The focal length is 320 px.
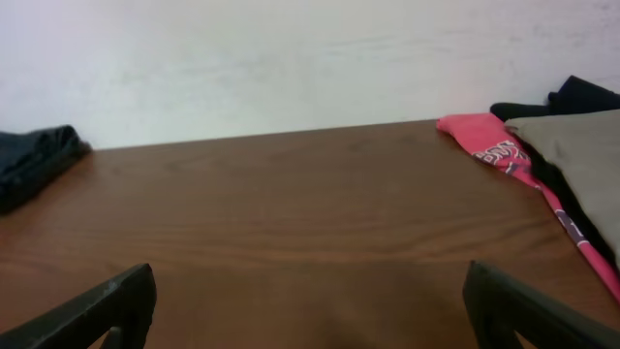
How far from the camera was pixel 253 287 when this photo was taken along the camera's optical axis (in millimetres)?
309

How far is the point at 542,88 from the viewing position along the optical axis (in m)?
0.535

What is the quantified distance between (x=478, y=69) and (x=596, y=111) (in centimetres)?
18.2

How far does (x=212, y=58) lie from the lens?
54.1cm

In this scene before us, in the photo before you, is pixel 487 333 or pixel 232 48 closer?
pixel 487 333

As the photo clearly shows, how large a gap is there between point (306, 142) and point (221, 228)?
0.799ft

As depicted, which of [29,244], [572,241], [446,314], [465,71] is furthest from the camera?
[465,71]

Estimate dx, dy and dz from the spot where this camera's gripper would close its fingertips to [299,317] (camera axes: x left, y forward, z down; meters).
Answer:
(0.006, 0.179, 0.091)

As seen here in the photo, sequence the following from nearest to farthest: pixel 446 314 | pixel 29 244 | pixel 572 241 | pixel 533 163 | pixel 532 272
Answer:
pixel 446 314 → pixel 532 272 → pixel 572 241 → pixel 533 163 → pixel 29 244

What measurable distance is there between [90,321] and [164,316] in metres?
0.258

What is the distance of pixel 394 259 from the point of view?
315 millimetres

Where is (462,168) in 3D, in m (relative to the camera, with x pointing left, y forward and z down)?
(-0.218, 0.438, -0.007)

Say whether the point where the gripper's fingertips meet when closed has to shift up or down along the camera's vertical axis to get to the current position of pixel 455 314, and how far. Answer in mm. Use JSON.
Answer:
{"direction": "down", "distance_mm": 81}

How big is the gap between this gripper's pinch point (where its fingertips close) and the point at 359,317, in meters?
0.198

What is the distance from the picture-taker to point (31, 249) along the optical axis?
41.0 cm

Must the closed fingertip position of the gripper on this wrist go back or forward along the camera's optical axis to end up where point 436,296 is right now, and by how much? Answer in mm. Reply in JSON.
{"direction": "forward", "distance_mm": 178}

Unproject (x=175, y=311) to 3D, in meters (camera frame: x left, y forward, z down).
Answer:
(0.125, 0.296, 0.131)

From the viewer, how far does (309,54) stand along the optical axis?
0.521 m

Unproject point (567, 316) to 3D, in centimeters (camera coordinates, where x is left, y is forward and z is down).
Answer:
(-5.3, 6.3, 2.9)

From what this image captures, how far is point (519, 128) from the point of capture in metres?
0.448

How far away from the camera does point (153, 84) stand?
0.581 m

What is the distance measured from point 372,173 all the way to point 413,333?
0.248 m

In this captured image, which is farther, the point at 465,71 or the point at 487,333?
the point at 465,71

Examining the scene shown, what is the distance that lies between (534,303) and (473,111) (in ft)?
1.886

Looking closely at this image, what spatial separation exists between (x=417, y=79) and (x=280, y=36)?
0.240 meters

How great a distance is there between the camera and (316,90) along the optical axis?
55.3 cm

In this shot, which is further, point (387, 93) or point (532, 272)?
point (387, 93)
